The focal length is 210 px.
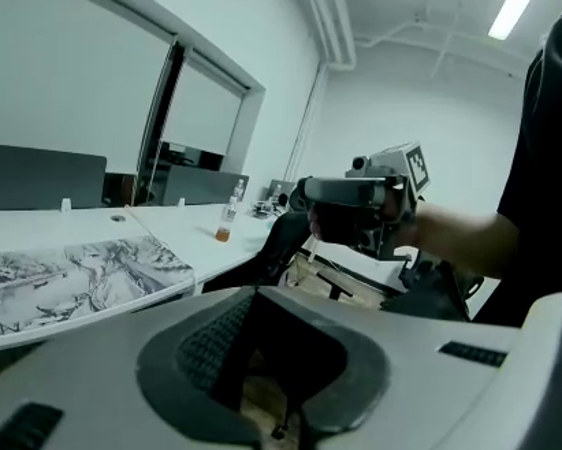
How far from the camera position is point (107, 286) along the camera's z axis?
0.44 m

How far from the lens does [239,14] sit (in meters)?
0.73

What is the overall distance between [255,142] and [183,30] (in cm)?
94.3

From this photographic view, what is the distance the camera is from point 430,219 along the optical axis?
25.7 centimetres

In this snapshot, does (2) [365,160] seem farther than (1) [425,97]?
No

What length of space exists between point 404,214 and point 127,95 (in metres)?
0.85

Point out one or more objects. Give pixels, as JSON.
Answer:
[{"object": "desk mat", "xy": [48, 283]}]

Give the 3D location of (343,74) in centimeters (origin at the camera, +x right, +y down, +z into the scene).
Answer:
(89.8, -194.7, 227.5)

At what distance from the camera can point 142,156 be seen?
2.315 feet

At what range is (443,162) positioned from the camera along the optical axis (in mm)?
2218

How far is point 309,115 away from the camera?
7.506 ft

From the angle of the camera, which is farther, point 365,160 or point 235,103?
point 235,103

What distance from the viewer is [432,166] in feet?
7.42

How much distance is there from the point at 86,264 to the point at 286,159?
2083 millimetres

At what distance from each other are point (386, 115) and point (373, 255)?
2731 millimetres

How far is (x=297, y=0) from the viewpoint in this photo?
1.11 m

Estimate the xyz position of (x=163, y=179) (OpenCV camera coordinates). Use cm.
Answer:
(-60.1, -21.9, 93.4)

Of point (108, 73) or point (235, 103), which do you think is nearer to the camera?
point (108, 73)
